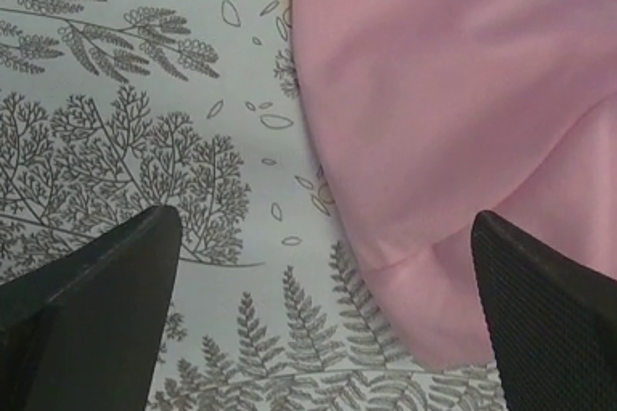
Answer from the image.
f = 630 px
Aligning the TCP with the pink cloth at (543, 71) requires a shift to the right.
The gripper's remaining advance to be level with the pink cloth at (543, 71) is 2 in.
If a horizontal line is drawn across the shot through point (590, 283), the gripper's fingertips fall above it.
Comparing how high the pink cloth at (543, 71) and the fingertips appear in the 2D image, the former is higher.
